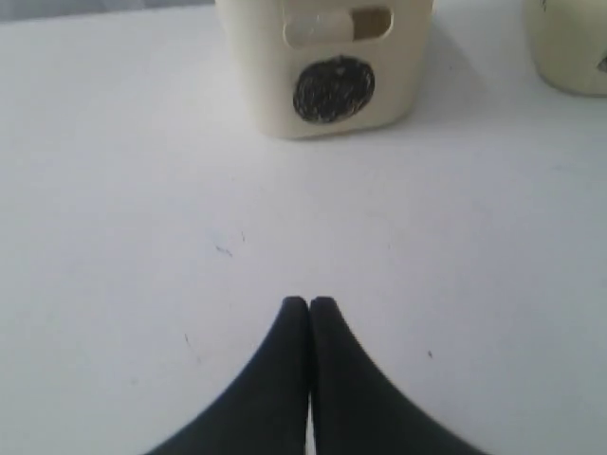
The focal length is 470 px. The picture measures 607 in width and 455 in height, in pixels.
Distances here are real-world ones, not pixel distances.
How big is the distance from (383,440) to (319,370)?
24mm

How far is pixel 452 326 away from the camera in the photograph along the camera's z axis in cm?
26.9

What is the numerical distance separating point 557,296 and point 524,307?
2.3cm

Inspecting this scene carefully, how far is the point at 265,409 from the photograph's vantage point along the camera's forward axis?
7.0 centimetres

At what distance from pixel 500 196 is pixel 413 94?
11.8cm

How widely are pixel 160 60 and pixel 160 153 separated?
18.3 cm

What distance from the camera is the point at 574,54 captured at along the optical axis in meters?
0.417

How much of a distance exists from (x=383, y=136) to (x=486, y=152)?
8.4 cm

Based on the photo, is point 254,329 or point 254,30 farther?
point 254,30

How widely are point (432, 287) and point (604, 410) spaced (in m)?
0.103

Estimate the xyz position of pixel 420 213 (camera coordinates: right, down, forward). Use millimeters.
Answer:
(85, 5, 337)

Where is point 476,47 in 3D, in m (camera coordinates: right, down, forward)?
(0.190, -0.172, 0.512)

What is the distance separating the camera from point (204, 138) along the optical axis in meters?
0.421

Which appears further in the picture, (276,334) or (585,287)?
(585,287)

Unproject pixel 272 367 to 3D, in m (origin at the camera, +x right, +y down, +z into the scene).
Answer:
(-0.005, 0.028, 0.083)

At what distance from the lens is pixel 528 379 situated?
0.244 metres

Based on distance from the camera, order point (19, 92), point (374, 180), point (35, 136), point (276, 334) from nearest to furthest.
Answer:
point (276, 334) < point (374, 180) < point (35, 136) < point (19, 92)

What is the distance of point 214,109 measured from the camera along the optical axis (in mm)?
455

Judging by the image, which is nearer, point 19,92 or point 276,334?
point 276,334

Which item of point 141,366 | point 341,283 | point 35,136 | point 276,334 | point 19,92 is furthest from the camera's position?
point 19,92

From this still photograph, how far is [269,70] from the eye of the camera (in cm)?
34.8

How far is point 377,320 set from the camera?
0.274 meters

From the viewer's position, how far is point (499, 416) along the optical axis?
23.2 cm
